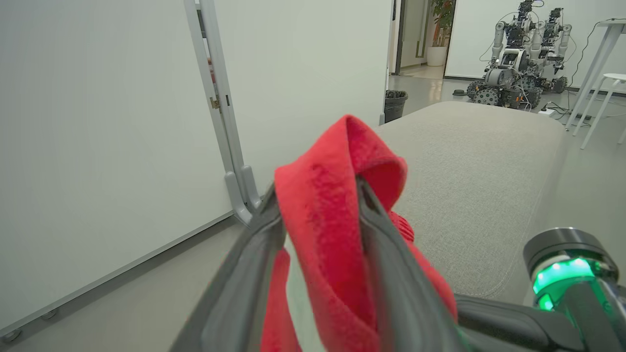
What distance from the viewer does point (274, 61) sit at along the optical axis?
84.0 centimetres

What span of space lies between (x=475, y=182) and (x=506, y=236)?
0.14m

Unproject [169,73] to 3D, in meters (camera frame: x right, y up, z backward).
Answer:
(-0.387, 0.258, -0.636)

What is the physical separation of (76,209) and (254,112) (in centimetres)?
56.1

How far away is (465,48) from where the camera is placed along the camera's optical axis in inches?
129.42

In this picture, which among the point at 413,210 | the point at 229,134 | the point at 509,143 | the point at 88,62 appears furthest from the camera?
the point at 229,134

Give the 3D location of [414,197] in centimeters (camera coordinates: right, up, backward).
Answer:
(19.6, -5.6, -46.3)

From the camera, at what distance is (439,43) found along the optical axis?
13.985 ft

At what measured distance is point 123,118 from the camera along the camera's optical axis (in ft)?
1.94

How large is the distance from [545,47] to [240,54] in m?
3.00

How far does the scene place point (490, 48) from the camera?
3027 millimetres

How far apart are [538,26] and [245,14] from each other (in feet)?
9.07

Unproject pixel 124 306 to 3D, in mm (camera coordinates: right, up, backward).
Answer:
(-539, -396, -660)

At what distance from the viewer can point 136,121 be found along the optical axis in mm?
614

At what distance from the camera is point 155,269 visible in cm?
77.1

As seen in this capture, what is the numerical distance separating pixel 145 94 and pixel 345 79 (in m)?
0.81

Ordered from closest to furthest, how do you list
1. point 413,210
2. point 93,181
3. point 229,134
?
point 413,210
point 93,181
point 229,134

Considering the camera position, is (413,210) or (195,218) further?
(195,218)

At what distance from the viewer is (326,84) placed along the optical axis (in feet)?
3.46

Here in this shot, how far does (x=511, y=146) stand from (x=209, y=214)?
95.8 centimetres

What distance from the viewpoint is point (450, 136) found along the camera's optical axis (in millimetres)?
703

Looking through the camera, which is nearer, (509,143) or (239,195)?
(509,143)

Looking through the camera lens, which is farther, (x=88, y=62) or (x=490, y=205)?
(x=88, y=62)
